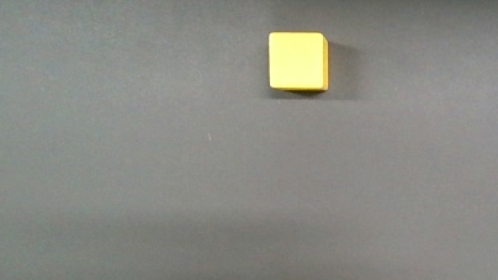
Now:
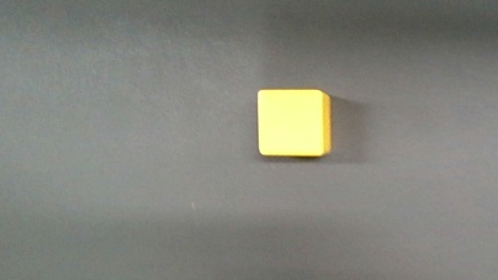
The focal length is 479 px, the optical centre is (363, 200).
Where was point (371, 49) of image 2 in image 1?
[364, 2]
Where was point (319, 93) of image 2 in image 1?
[321, 36]
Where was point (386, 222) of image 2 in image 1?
[375, 151]
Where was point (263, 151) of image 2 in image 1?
[273, 84]
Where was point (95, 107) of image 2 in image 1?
[124, 50]
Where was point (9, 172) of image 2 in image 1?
[47, 107]
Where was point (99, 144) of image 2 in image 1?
[127, 83]
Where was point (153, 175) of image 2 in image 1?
[175, 110]
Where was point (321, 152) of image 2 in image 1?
[321, 86]
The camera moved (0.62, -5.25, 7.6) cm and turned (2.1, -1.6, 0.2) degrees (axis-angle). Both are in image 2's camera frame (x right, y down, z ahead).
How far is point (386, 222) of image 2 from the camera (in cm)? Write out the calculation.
Same point in image 1: (375, 151)
Lens distortion: small
With the camera's turn undone = (375, 151) rotated by (-2.1, 1.6, -0.2) degrees = (388, 169)
Shift in y = 169 - 222 = -53 px
Pixels from centre = 169 - 200 = -31 px
Depth = (focal length · move down - pixels from centre · move ahead) / shift = (479 · (-5.25) - (-31) · 7.6) / (-53) = (-2514.75 - (-235.6)) / (-53) = -2279.15 / (-53) = 43.0 cm
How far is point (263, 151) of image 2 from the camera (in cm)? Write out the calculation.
Same point in image 1: (273, 84)
Lens distortion: small
With the camera's turn undone = (273, 84) rotated by (-2.1, 1.6, -0.2) degrees = (287, 103)
Shift in y = 103 - 151 = -48 px
Pixels from centre = 103 - 200 = -97 px
Depth = (focal length · move down - pixels from centre · move ahead) / shift = (479 · (-5.25) - (-97) · 7.6) / (-48) = (-2514.75 - (-737.2)) / (-48) = -1777.55 / (-48) = 37.0 cm
